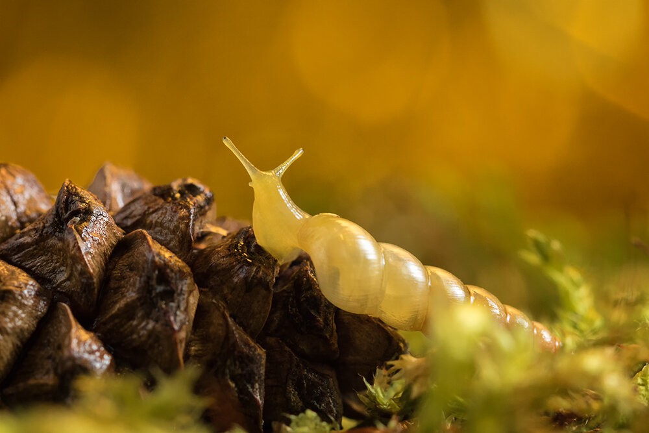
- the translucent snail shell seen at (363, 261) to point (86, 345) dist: 1.4 cm.
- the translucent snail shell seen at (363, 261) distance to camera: 3.9 cm.
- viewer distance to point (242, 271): 3.9 cm.
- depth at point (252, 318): 3.9 cm.
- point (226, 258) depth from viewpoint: 4.0 cm.
